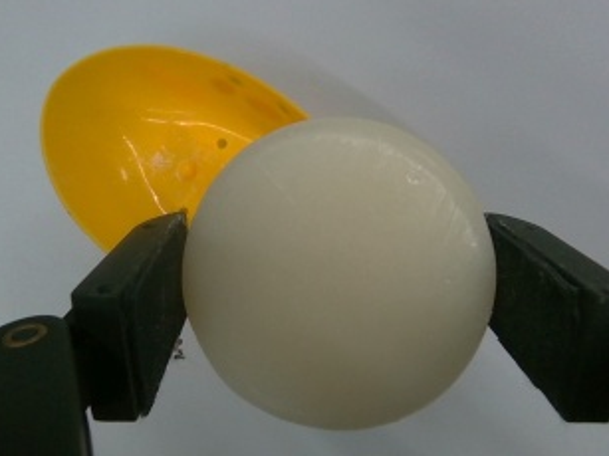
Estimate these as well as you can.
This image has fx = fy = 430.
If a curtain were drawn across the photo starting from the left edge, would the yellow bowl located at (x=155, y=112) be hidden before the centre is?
Yes.
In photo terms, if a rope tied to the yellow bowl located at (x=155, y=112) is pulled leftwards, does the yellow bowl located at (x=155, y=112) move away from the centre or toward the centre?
Away from the centre.
